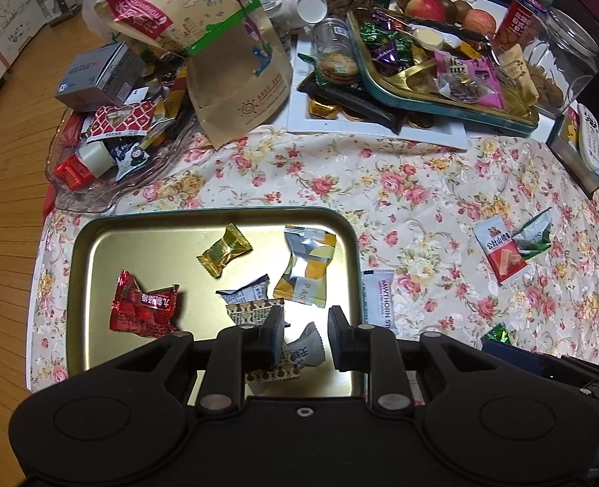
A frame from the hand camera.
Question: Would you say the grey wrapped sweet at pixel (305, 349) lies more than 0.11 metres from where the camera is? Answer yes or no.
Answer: Yes

